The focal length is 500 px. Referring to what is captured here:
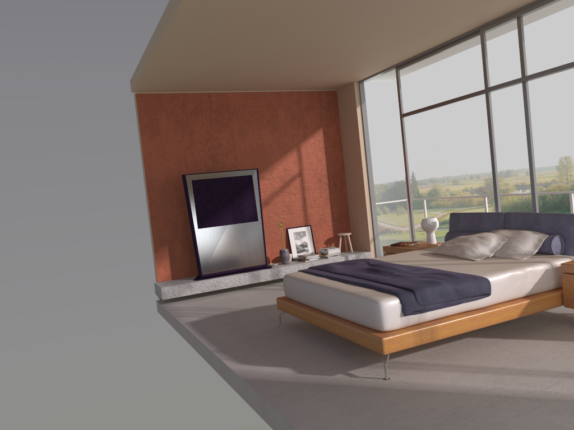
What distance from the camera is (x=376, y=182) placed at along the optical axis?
2508 cm

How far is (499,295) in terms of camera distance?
4148mm

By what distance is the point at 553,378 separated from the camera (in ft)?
11.0

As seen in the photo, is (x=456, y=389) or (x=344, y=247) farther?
(x=344, y=247)

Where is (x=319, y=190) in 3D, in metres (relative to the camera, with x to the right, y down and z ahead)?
(0.58, -0.43, 8.74)

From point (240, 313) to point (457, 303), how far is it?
2.97 metres

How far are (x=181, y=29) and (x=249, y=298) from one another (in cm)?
369

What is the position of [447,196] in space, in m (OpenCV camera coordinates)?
(7.82, -0.91, 24.22)

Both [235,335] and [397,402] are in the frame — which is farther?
[235,335]

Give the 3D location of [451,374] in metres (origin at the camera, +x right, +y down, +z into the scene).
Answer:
(1.19, 1.15, 3.58)

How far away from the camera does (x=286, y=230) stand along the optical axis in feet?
27.8

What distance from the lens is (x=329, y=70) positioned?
7.38 meters

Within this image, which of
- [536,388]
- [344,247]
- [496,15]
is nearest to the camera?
[536,388]

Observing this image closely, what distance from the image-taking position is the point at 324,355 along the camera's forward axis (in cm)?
428

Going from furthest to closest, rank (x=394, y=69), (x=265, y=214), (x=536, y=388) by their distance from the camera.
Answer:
1. (x=265, y=214)
2. (x=394, y=69)
3. (x=536, y=388)

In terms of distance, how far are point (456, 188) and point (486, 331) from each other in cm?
2078

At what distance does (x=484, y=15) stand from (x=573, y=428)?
4465 mm

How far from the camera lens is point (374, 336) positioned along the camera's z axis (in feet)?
12.1

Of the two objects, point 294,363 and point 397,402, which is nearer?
point 397,402

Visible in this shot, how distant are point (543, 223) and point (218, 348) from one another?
11.3 feet

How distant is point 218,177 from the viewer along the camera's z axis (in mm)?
7575

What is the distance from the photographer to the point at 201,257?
7385mm

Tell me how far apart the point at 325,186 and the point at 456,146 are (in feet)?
56.3
